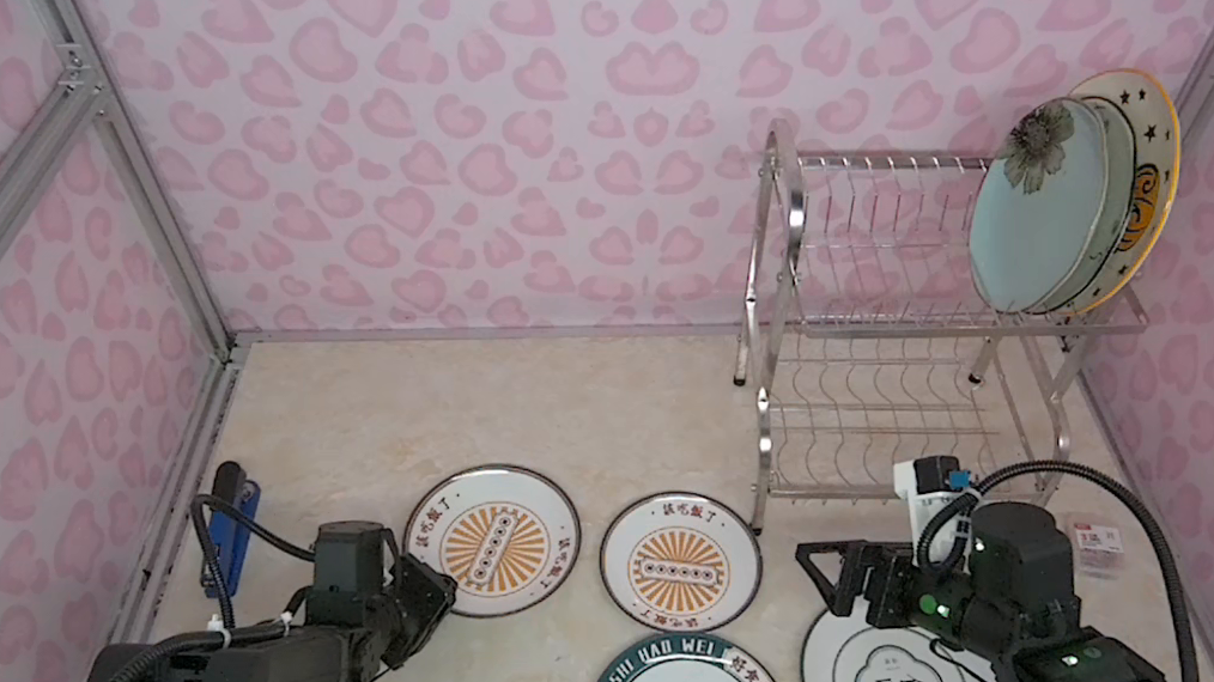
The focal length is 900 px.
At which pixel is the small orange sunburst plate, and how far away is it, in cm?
(685, 561), 99.8 cm
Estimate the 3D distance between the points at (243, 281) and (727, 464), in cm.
68.4
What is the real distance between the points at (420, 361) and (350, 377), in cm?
9.5
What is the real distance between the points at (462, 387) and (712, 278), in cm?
36.7
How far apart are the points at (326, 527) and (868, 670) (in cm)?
55.5
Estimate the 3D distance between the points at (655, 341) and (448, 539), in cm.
40.5
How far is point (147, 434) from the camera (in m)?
1.10
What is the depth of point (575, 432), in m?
1.13
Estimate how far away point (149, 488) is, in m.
1.11
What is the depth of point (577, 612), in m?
0.97
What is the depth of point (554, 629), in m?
0.95
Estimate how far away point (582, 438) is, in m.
1.12
